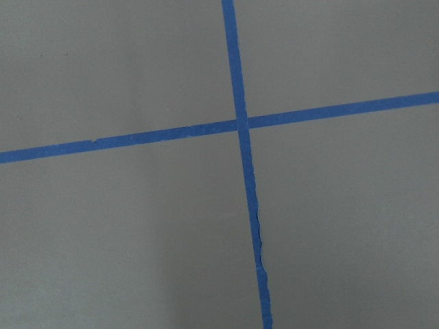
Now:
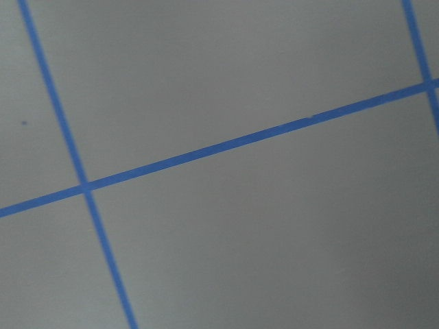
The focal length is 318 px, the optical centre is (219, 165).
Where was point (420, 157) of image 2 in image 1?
[223, 206]
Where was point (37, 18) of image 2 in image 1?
out of view
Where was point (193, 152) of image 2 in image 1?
out of view
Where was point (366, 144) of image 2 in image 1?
[160, 182]
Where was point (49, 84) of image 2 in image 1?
out of view
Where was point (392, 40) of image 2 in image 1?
[203, 61]
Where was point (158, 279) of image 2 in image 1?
out of view
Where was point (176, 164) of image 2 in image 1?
out of view
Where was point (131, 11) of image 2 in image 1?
out of view
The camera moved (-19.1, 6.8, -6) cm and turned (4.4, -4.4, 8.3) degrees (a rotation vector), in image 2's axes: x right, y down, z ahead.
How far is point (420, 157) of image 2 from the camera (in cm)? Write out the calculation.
Match in image 1: (223, 206)
Lens distortion: small
Without the rotation = (223, 206) rotated by (-4.4, 4.4, -8.3) degrees = (255, 228)
Shift in x = 255 - 420 = -165 px
Pixels from centre = 255 - 219 = 36 px
Depth = (focal length · move right - pixels from centre · move ahead) / shift = (318 · (-19.1) - 36 · (-6)) / (-165) = (-6073.8 - (-216)) / (-165) = -5857.8 / (-165) = 35.5 cm
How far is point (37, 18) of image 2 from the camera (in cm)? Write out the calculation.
Match in image 1: out of view, so can't triangulate
Estimated depth ≈ 35.3 cm
